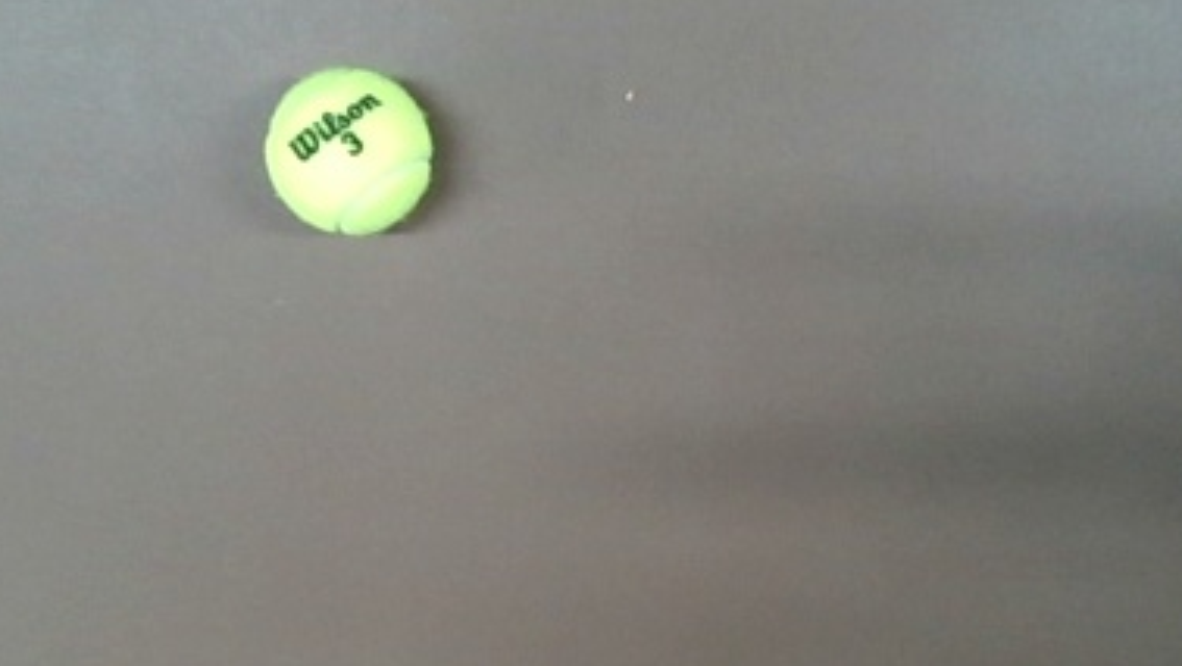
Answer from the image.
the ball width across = 65 millimetres
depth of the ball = 480 millimetres
